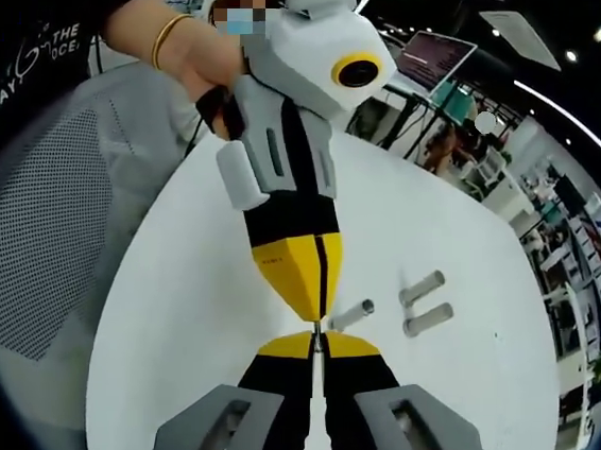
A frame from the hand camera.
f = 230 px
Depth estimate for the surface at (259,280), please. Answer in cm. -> 22.3 centimeters
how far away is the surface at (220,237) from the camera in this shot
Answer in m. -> 0.240 meters
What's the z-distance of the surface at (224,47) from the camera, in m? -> 0.089 meters
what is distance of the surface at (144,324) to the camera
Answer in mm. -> 154 millimeters
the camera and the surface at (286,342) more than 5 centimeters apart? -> yes
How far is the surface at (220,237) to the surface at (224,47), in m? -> 0.193 meters
